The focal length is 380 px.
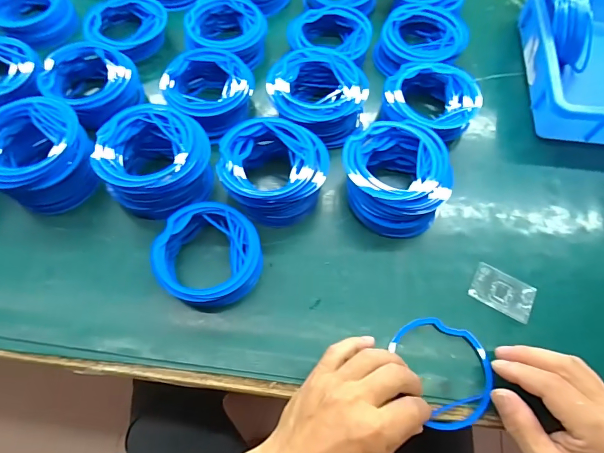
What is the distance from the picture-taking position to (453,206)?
426mm

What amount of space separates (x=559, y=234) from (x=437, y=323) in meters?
0.17

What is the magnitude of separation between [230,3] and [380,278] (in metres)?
0.40

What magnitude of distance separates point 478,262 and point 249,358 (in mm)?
249

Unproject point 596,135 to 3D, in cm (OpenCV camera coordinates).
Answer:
(33.4, -10.3, 43.9)

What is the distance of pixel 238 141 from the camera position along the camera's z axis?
0.40m

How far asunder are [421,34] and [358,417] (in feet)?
1.63

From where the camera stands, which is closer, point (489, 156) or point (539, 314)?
point (539, 314)

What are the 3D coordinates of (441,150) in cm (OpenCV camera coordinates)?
(14.3, -7.8, 39.6)

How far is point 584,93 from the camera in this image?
0.63m

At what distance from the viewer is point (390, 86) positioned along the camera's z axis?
44.3 cm

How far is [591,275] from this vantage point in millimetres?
390

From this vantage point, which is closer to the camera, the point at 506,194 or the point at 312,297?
the point at 312,297

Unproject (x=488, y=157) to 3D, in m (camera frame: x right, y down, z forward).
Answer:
(0.227, -0.084, 0.468)

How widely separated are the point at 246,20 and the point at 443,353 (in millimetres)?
455

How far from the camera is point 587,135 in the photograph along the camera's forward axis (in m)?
0.44

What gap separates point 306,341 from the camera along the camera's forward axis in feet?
1.17

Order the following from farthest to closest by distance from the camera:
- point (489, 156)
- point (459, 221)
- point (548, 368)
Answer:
point (489, 156) > point (459, 221) > point (548, 368)

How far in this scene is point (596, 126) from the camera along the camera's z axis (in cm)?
42.9

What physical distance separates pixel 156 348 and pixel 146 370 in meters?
0.02

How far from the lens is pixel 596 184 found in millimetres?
445

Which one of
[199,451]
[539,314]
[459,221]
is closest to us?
[539,314]

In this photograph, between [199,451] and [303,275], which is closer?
[303,275]
